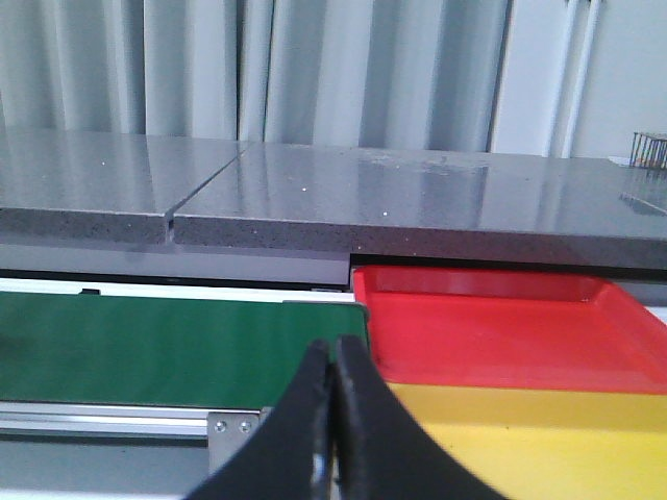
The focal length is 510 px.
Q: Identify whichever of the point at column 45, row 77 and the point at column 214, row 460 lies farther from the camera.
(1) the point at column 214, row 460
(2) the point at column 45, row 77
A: (2)
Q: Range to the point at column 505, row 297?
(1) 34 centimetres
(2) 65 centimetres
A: (2)
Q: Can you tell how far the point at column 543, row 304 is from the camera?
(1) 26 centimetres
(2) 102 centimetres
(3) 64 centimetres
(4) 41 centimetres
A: (3)
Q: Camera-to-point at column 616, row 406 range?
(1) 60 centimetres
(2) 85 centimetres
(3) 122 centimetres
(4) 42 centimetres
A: (4)
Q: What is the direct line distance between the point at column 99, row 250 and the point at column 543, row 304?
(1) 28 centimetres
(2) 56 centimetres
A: (2)
